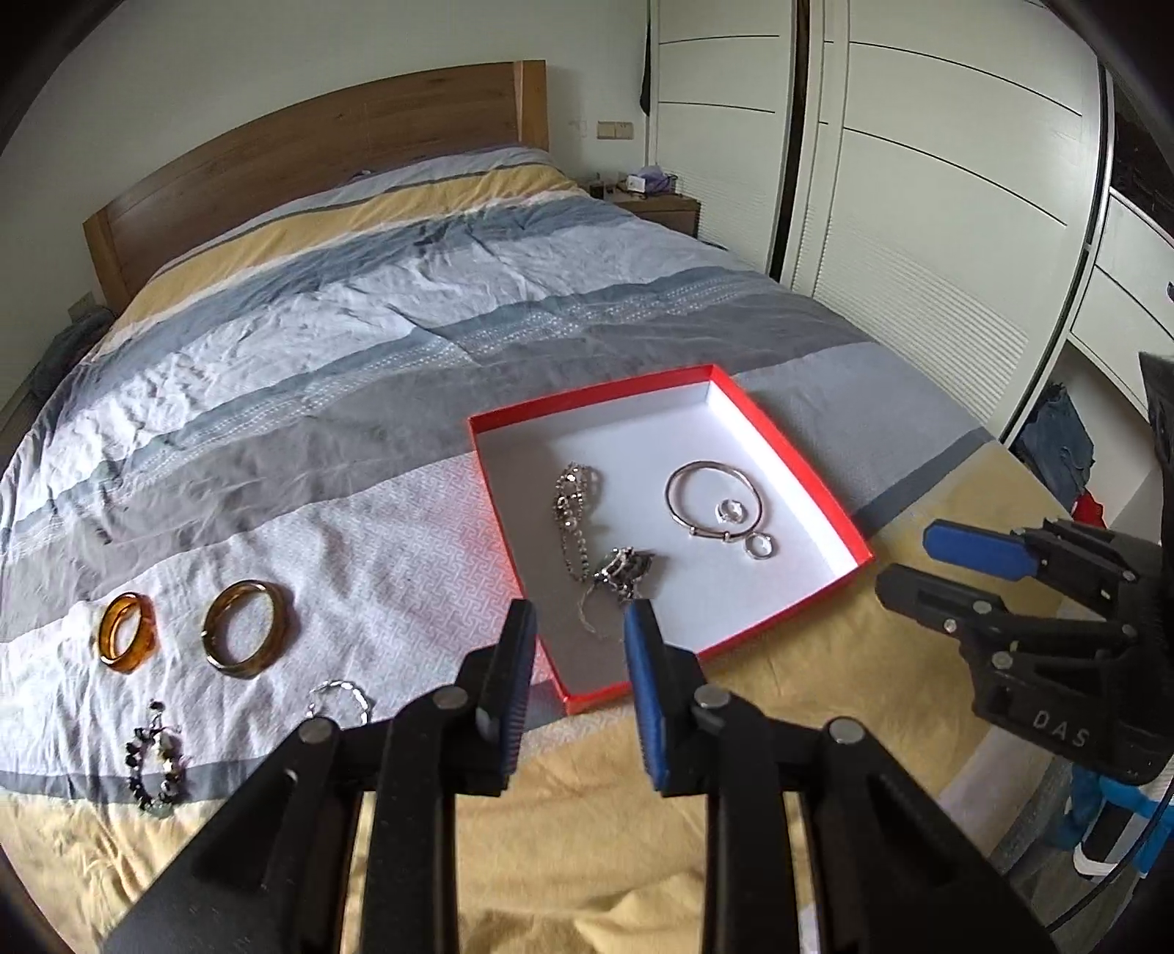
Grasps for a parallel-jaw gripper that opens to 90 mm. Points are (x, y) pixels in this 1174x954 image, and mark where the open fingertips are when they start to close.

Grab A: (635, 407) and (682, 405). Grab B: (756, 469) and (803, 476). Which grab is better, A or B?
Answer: B

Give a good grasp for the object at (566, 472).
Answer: [[760, 611], [785, 646]]

